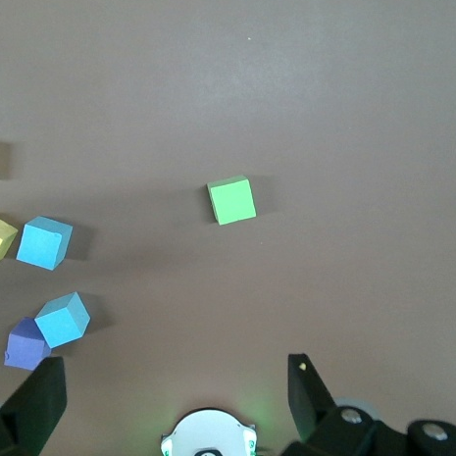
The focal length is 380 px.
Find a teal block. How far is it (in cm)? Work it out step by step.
Location: (231, 193)
Edges: (226, 178), (237, 220)
Apparent span = √((237 - 226)² + (220 - 178)²) = 43 px
True span ≈ 6.6 cm
Distance = focal length · true span / apparent span = 380 · 6.6 / 43 = 58.3 cm
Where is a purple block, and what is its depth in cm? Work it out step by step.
Location: (26, 348)
Edges: (7, 365), (41, 332)
Apparent span = √((41 - 7)² + (365 - 332)²) = 47 px
True span ≈ 7.8 cm
Distance = focal length · true span / apparent span = 380 · 7.8 / 47 = 63.1 cm
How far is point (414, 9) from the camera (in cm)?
56.7
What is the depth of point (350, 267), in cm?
66.8
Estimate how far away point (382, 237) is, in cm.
65.6
